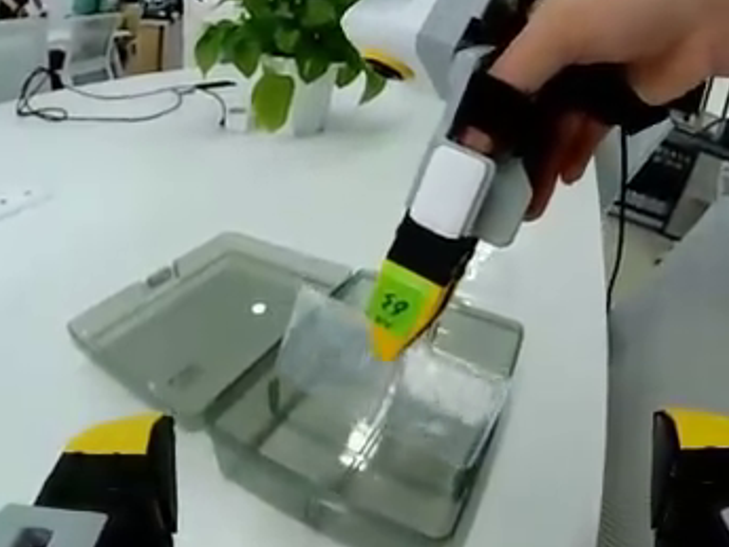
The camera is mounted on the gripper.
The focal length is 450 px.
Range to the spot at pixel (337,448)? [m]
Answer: Looks like 0.227 metres.
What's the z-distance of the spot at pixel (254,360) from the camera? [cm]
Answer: It's about 23.8 centimetres away.
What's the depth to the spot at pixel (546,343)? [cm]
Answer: I'd say 32.6 centimetres.
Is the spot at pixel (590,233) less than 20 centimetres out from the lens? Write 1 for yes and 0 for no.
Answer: 0
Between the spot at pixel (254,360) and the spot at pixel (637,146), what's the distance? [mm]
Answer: It comes to 1137 millimetres.
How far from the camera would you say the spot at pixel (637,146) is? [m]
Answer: Roughly 0.980 metres.
